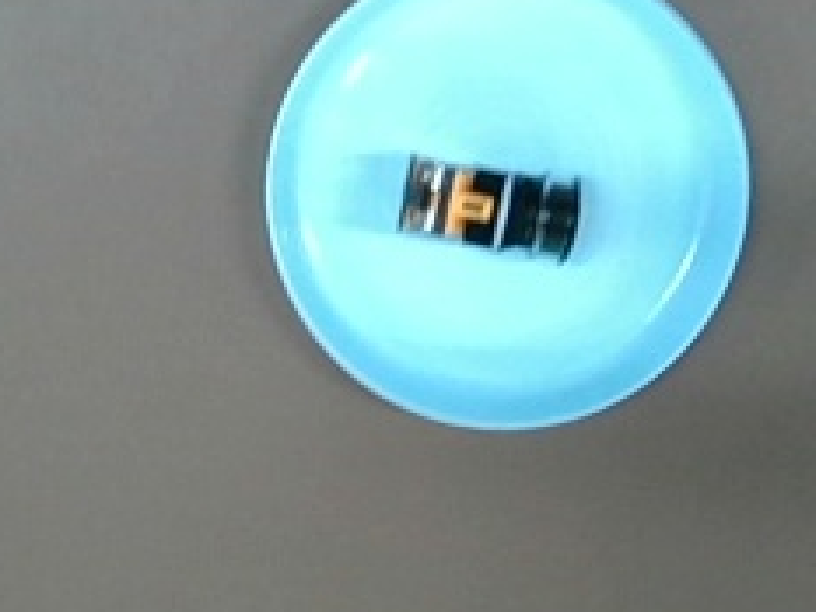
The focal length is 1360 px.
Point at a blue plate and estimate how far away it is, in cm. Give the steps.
Pixel: (527, 61)
Endpoints: (267, 188), (747, 188)
Size in pixels = 747 − 267 = 480 px
True size ≈ 18.6 cm
Depth = focal length × true size / size in pixels = 1360 × 18.6 / 480 = 52.7 cm
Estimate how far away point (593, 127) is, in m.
0.536
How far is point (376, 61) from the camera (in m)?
0.534
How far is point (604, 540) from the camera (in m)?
0.555
